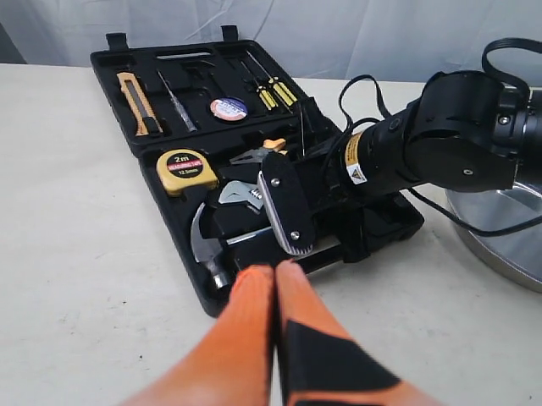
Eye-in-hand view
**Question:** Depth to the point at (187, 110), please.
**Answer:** approximately 544 mm

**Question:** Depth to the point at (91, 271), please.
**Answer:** approximately 388 mm

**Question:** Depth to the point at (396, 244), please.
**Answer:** approximately 470 mm

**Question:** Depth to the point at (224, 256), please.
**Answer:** approximately 382 mm

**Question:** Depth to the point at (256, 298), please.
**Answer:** approximately 94 mm

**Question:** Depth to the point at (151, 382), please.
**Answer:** approximately 329 mm

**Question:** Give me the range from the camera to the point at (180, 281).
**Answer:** approximately 394 mm

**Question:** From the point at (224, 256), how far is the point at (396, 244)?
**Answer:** approximately 204 mm

